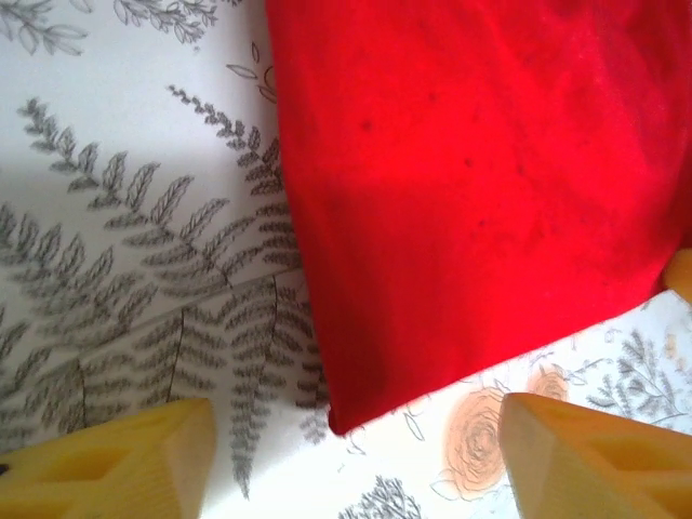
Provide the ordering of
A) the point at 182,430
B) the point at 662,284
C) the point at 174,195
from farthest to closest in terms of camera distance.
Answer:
the point at 662,284 > the point at 174,195 > the point at 182,430

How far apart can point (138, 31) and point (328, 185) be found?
5.5 centimetres

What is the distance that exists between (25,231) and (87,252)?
1.1cm

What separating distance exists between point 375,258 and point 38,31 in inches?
3.51

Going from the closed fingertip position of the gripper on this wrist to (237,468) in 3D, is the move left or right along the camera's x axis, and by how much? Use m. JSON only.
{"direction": "left", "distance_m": 0.030}

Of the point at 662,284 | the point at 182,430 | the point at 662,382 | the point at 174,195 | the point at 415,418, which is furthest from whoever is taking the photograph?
the point at 662,382

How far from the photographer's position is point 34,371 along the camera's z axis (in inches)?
3.31

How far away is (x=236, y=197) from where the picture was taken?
107mm

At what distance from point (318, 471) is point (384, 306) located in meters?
0.051

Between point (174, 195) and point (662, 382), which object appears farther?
point (662, 382)

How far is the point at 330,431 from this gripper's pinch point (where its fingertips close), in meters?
0.032

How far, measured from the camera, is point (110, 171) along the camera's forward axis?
0.092 meters

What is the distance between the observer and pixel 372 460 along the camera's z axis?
128 millimetres

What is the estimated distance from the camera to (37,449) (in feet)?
0.228

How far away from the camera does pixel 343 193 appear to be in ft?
0.357

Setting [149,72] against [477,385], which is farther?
[477,385]

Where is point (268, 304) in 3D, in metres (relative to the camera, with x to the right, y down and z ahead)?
(-0.021, 0.012, 0.111)

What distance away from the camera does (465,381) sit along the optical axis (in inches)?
5.87

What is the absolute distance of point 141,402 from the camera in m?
0.095

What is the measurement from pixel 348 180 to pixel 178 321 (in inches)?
2.13

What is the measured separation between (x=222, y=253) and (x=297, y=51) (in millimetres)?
52

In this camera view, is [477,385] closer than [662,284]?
Yes

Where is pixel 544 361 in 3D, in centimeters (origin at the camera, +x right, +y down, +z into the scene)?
(8.1, 4.2, 17.5)

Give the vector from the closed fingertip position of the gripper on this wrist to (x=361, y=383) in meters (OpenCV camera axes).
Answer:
(0.001, -0.001, 0.021)

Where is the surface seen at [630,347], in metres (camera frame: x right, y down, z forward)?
(0.145, 0.045, 0.215)

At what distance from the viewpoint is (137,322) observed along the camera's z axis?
9.4cm

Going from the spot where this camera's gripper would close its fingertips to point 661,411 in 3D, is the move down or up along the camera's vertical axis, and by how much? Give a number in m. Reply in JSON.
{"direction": "down", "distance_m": 0.050}
